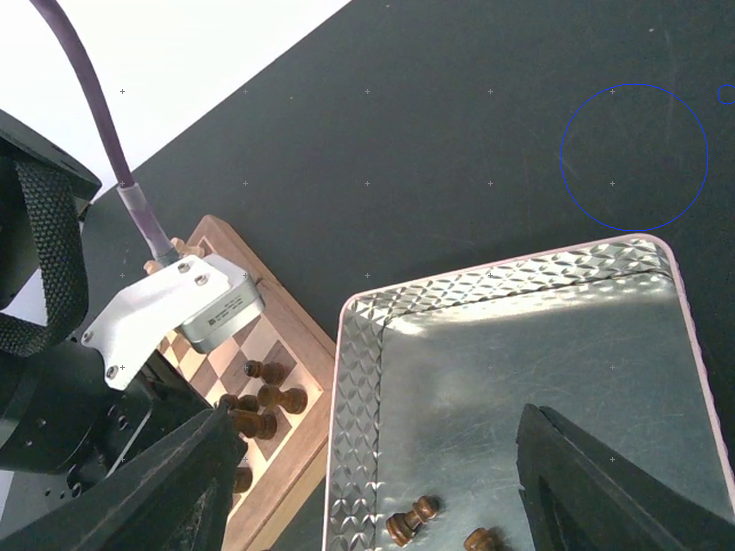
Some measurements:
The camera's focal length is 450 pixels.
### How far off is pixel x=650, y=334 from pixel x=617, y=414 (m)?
0.041 meters.

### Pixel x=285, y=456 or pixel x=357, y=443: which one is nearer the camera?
Pixel x=357, y=443.

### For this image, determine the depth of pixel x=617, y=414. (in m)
0.207 meters.

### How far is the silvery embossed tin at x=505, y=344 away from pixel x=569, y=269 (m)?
0.053 meters.

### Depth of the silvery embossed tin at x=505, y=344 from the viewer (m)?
0.251 meters.

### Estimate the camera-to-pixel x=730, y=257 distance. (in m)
0.204 meters.

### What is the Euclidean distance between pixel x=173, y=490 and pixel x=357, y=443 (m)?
0.193 meters.

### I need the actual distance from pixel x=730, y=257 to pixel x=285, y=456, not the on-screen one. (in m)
0.266 meters.

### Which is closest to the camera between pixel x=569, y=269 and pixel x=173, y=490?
Pixel x=173, y=490.

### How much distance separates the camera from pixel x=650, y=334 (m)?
0.210 meters.

